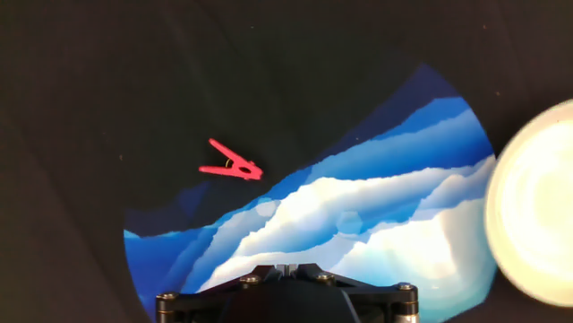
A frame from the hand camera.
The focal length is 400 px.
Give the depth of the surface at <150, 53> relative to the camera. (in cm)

36.1

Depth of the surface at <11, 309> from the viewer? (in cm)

38.3

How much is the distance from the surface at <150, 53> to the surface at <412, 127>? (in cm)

25.0

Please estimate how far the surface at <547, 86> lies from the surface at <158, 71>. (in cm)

36.6

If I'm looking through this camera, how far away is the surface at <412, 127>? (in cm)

38.6

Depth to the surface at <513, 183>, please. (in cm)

38.9

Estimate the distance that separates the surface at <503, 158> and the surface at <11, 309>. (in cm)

48.0

